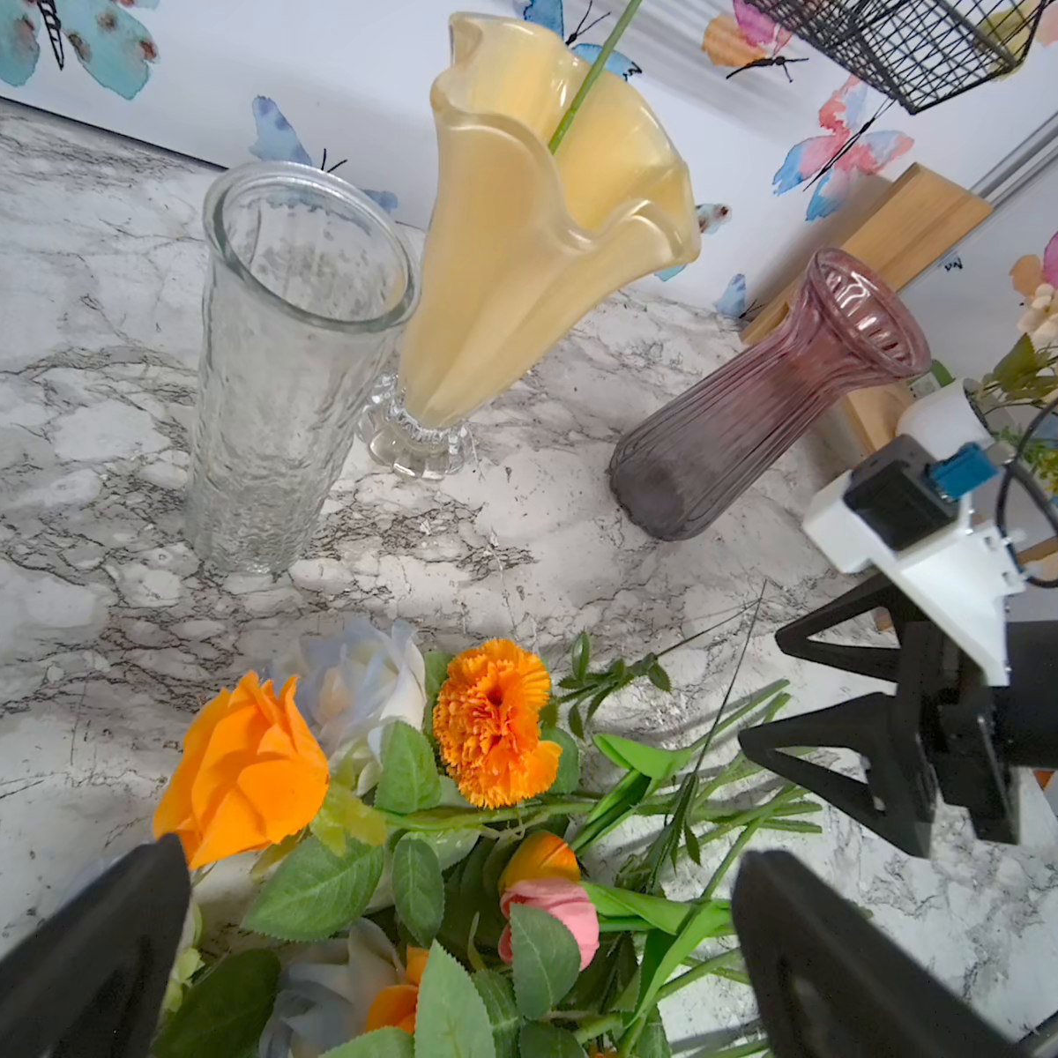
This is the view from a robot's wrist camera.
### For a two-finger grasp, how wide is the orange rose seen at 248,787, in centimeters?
About 5.7 cm

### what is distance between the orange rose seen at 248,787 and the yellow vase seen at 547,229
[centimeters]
About 23.1 cm

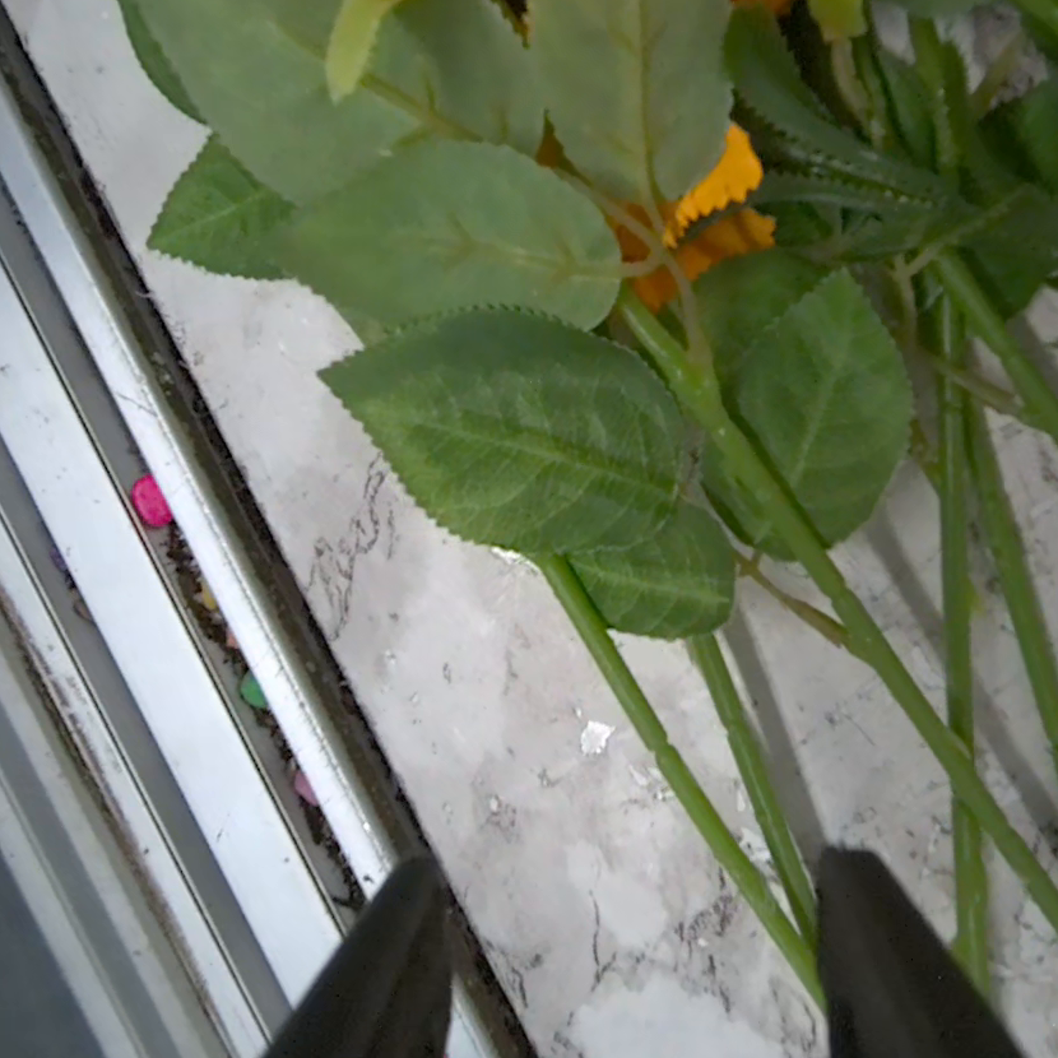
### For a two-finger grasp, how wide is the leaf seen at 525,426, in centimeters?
About 3.8 cm

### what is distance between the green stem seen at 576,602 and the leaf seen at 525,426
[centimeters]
About 3.6 cm

